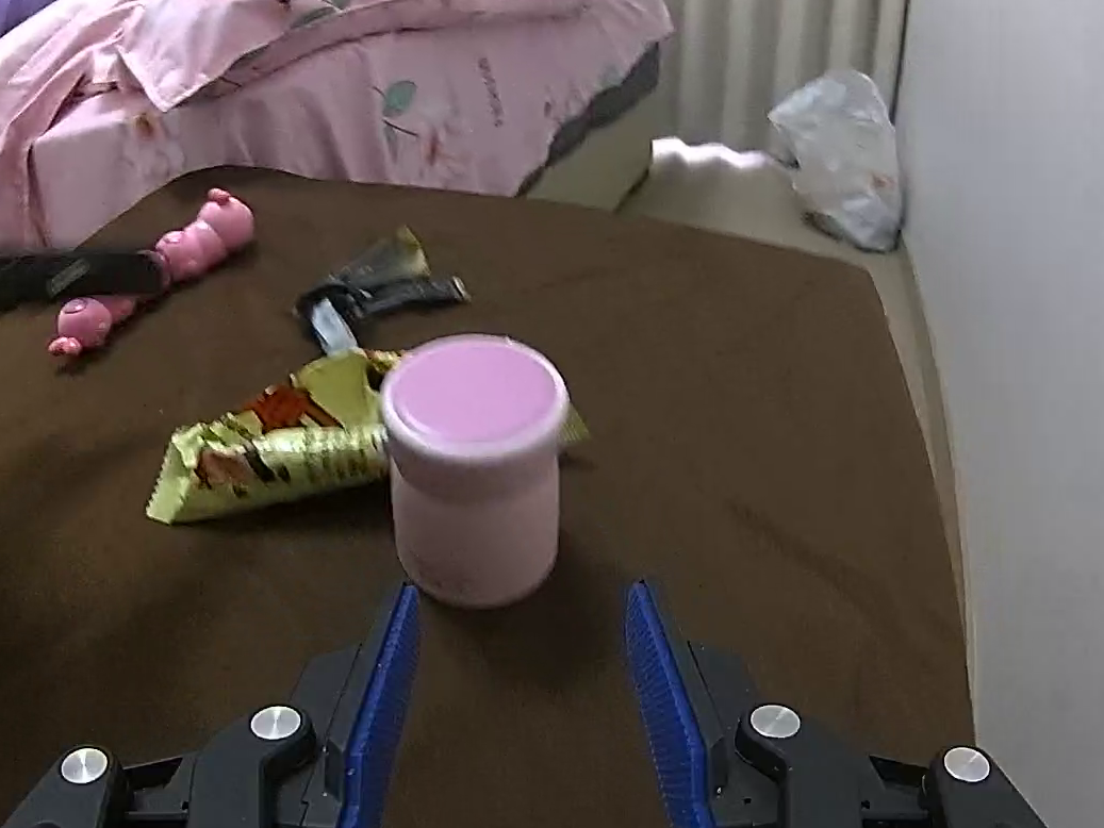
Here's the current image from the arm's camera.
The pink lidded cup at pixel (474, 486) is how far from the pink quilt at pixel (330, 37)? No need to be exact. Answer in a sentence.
The distance of the pink quilt from the pink lidded cup is about 499mm.
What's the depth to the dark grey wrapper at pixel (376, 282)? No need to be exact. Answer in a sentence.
From the viewpoint of this photo, the dark grey wrapper at pixel (376, 282) is 313mm away.
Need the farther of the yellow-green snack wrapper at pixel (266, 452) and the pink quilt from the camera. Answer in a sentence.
Between the yellow-green snack wrapper at pixel (266, 452) and the pink quilt, the one lying at greater depth is the pink quilt.
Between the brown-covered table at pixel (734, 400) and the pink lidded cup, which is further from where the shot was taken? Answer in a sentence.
Ranking the pink lidded cup and the brown-covered table by depth, the farther comes out as the brown-covered table.
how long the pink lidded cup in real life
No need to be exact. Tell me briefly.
The length of the pink lidded cup is about 84mm.
